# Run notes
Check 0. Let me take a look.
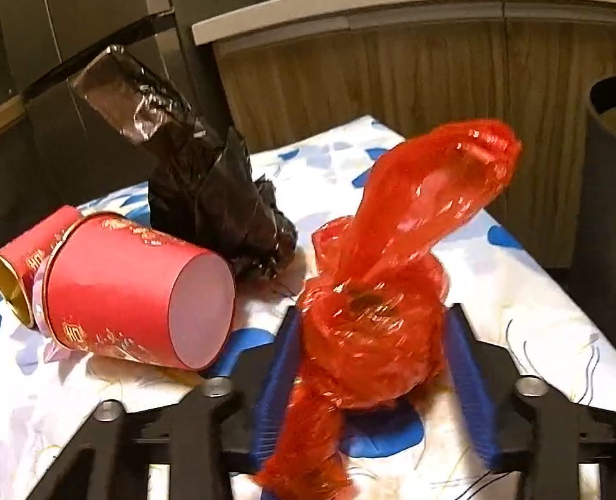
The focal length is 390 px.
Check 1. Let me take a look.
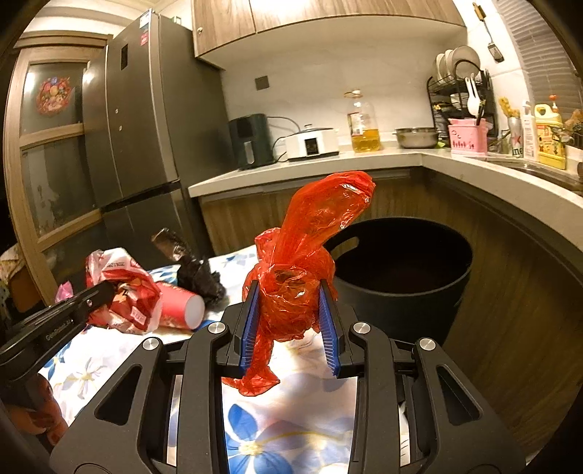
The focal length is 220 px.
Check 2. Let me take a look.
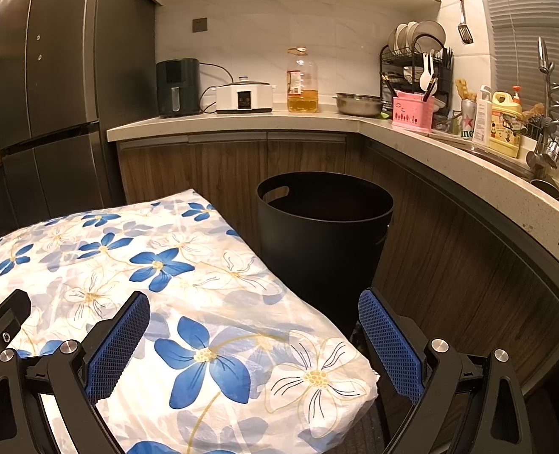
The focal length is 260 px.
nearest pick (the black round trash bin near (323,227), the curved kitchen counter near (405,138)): black round trash bin
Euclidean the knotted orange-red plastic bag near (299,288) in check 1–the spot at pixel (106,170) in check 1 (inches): 51
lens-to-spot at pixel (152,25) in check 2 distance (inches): 39
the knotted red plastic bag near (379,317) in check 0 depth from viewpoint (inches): 4
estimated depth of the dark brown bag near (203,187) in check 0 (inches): 7
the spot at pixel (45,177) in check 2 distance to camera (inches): 29
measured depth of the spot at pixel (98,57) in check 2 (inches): 25
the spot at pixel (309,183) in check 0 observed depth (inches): 13
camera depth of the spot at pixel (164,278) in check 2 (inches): 12
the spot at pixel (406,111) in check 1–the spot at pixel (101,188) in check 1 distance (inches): 73
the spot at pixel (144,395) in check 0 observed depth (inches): 6
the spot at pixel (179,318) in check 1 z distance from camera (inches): 10
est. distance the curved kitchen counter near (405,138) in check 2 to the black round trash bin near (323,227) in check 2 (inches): 16
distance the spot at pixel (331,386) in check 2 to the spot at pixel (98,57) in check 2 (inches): 46
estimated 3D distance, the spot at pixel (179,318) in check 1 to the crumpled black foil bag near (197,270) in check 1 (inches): 3
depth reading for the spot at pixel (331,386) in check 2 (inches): 8
